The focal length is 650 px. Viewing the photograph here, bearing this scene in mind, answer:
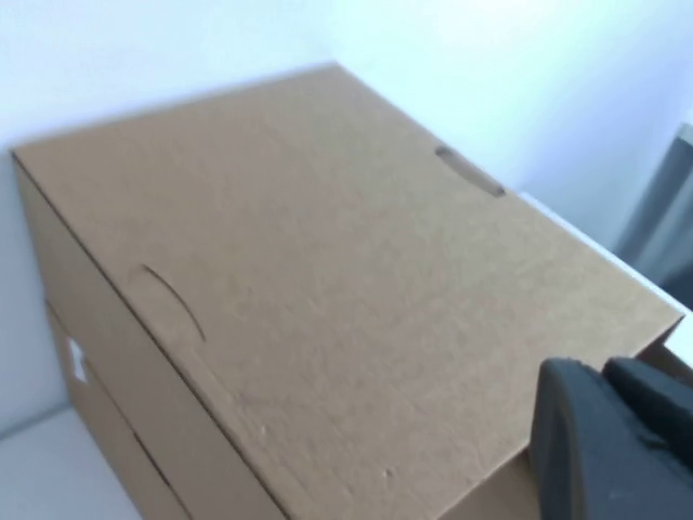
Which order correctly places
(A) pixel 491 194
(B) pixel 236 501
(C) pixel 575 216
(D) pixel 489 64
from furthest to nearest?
(C) pixel 575 216 → (D) pixel 489 64 → (A) pixel 491 194 → (B) pixel 236 501

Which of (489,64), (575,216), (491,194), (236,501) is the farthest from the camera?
(575,216)

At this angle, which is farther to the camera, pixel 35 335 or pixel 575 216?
pixel 575 216

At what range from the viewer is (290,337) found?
0.379m

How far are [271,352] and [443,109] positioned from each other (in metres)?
0.432

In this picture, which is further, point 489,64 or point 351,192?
point 489,64

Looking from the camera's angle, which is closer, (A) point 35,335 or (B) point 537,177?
(A) point 35,335

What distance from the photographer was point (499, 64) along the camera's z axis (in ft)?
2.360

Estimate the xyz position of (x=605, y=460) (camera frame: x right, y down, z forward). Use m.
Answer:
(0.029, 0.021, 0.072)

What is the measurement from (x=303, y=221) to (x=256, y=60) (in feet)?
0.536

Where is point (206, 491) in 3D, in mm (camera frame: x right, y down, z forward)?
(-79, 131, 388)

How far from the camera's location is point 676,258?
1.329 meters

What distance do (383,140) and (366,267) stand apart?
5.70 inches

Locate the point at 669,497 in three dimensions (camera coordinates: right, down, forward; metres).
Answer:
(0.031, 0.022, 0.063)

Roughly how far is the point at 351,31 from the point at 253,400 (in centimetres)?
35.8

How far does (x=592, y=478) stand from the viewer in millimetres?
67

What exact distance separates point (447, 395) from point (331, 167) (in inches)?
8.08

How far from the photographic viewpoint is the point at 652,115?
1.022 metres

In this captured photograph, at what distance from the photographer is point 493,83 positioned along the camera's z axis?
0.732 m

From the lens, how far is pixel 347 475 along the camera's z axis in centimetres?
32.4

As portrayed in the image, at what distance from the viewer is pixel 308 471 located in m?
0.321

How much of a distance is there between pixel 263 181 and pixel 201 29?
0.122 m

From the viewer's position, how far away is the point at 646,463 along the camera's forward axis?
7.4cm
